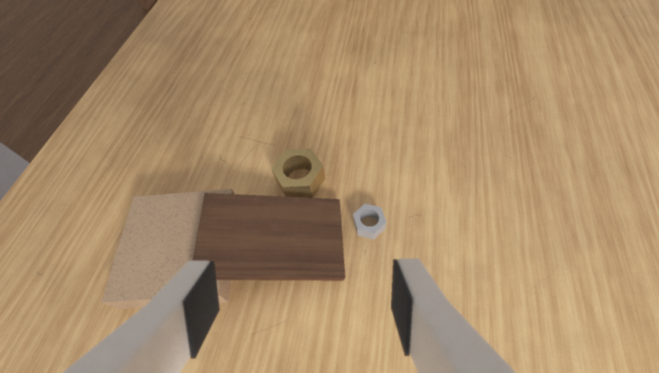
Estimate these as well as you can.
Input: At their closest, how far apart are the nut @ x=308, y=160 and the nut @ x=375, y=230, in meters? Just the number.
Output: 0.034
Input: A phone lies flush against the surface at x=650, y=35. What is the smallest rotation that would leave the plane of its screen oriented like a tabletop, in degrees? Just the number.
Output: 0
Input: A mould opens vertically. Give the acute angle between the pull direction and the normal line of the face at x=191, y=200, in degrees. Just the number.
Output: 0
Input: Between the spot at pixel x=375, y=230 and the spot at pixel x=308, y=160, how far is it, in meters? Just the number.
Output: 0.070
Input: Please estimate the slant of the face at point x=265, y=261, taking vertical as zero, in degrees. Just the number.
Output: 76
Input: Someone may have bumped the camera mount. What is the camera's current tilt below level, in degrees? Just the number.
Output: 58
